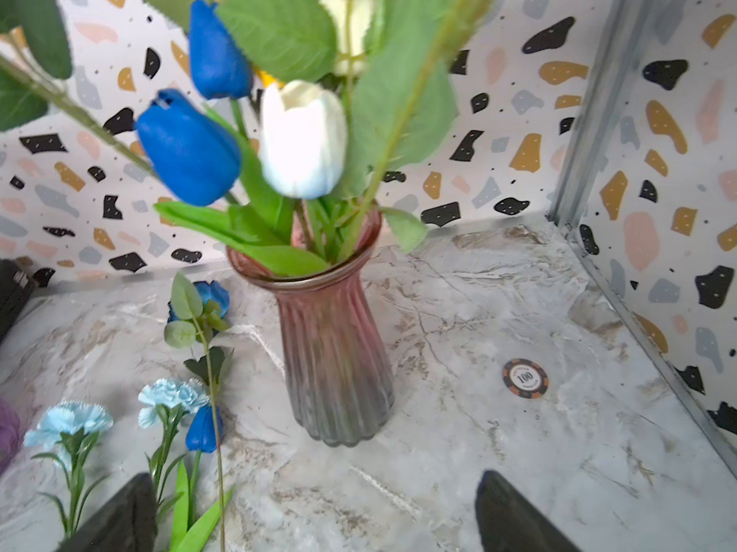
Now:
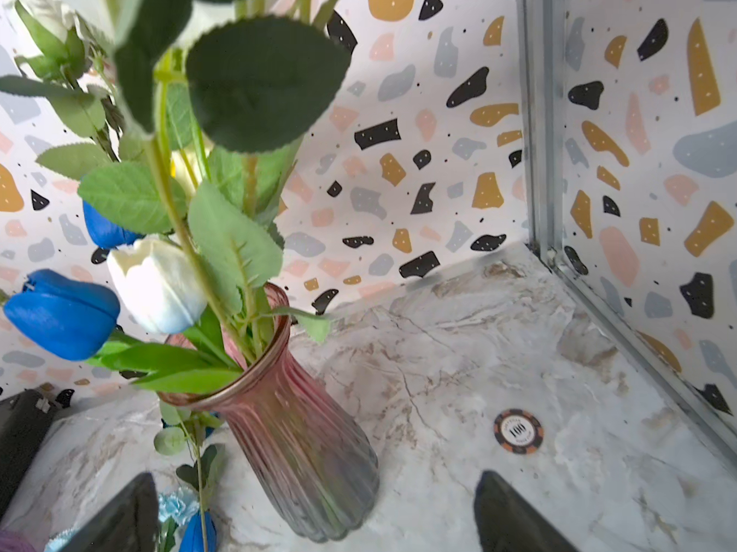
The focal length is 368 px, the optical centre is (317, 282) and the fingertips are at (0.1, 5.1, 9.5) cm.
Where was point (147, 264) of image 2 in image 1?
[313, 108]
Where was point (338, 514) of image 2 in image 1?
[357, 422]
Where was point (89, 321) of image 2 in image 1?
[222, 163]
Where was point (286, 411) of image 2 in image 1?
[332, 319]
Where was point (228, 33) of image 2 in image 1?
out of view
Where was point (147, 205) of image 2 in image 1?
[296, 47]
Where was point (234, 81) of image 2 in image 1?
out of view
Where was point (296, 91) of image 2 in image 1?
out of view
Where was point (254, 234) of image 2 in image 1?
[436, 103]
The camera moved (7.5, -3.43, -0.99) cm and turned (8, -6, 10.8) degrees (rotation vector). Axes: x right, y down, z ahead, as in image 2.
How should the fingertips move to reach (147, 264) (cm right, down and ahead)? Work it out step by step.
Match in image 1: (313, 108)
Lens distortion: small
Without the rotation = (313, 108) rotated by (-8, 6, -10.8) degrees = (324, 167)
Disparity in x = 324 - 147 = 177 px
Pixels from centre = 324 - 317 = 7 px
Depth = (focal length * move right - pixels from centre * move ahead) / disparity = (368 * 7.5 - 7 * (-0.99)) / 177 = (2760 - (-6.93)) / 177 = 2766.93 / 177 = 15.6 cm
Right of the camera = (x - centre x) * depth / focal length = (147 - 317) * 15.6 / 368 = -7.2 cm
Down from the camera = (y - centre y) * depth / focal length = (264 - 282) * 15.6 / 368 = -0.8 cm
Offset = (right, down, depth) - fingertips = (-7.2, -0.8, 15.6) - (0.1, 5.1, 9.5) = (-7.3, -5.9, 6.1) cm
If I closed now, would that point be between the fingertips? no
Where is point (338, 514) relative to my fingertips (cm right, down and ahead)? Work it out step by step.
Match in image 1: (357, 422)
Lens distortion: small
Without the rotation = (357, 422) rotated by (-8, 6, -10.8) degrees = (434, 473)
Disparity in x = 434 - 338 = 96 px
Pixels from centre = 434 - 317 = 117 px
Depth = (focal length * move right - pixels from centre * move ahead) / disparity = (368 * 7.5 - 117 * (-0.99)) / 96 = (2760 - (-115.83)) / 96 = 2875.83 / 96 = 30.0 cm
Right of the camera: about 1.7 cm
Down from the camera: about 17.7 cm
Offset = (right, down, depth) - fingertips = (1.7, 17.7, 30.0) - (0.1, 5.1, 9.5) = (1.6, 12.6, 20.5) cm
If I closed now, would that point be between the fingertips? no
